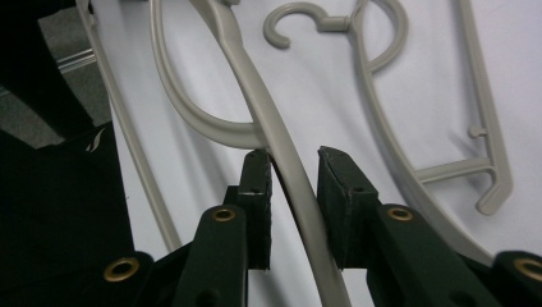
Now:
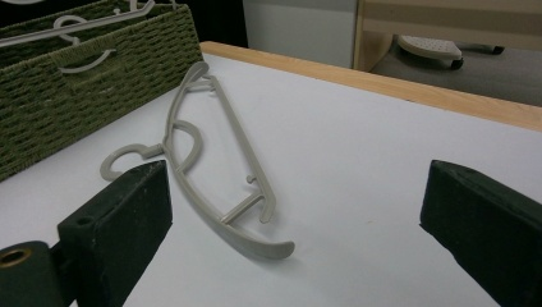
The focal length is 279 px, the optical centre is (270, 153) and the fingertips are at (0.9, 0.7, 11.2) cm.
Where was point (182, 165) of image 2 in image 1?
[372, 64]
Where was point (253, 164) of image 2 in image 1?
[486, 110]
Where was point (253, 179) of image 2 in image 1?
[481, 135]
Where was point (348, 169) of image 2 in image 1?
out of view
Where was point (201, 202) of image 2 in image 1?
[389, 130]
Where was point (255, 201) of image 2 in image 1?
[474, 172]
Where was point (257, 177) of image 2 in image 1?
[490, 134]
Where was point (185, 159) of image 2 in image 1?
[378, 56]
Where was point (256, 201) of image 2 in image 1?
[476, 172]
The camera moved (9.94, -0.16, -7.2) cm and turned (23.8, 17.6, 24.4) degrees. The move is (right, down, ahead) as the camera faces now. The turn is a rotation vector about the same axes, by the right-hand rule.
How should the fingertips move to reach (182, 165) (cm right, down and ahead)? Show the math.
Match in image 1: (372, 64)
Lens distortion: small
Without the rotation = (372, 64) rotated by (-23.8, -17.6, -24.4) degrees = (263, 168)
Parallax in x = 263 − 182 = 81 px
Pixels from centre = 263 − 270 = -7 px
Depth = (focal length × move right − pixels from centre × move ahead) / parallax = (279 × 9.94 − (-7) × (-7.2)) / 81 = (2773.26 − 50.4) / 81 = 2722.86 / 81 = 33.6 cm
Right of the camera = (x − centre x) × depth / focal length = (182 − 270) × 33.6 / 279 = -10.6 cm
Down from the camera = (y − centre y) × depth / focal length = (165 − 153) × 33.6 / 279 = 1.4 cm
Offset = (right, down, depth) − fingertips = (-10.6, 1.4, 33.6) − (0.9, 0.7, 11.2) = (-11.5, 0.7, 22.4) cm
Between the fingers? no
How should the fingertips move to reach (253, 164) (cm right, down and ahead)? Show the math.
Match in image 1: (486, 110)
Lens distortion: small
Without the rotation = (486, 110) rotated by (-23.8, -17.6, -24.4) degrees = (363, 167)
Parallax in x = 363 − 253 = 110 px
Pixels from centre = 363 − 270 = 93 px
Depth = (focal length × move right − pixels from centre × move ahead) / parallax = (279 × 9.94 − 93 × (-7.2)) / 110 = (2773.26 − (-669.6)) / 110 = 3442.86 / 110 = 31.3 cm
Right of the camera = (x − centre x) × depth / focal length = (253 − 270) × 31.3 / 279 = -1.9 cm
Down from the camera = (y − centre y) × depth / focal length = (164 − 153) × 31.3 / 279 = 1.2 cm
Offset = (right, down, depth) − fingertips = (-1.9, 1.2, 31.3) − (0.9, 0.7, 11.2) = (-2.8, 0.5, 20.1) cm
Between the fingers? no
